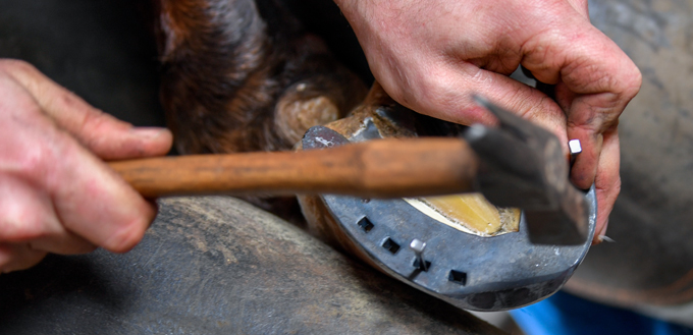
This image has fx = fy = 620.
If I drew a straight line from the hammer located at (394, 174) to the hammer head located at (530, 177), how long would it be in cm?
Answer: 7 centimetres
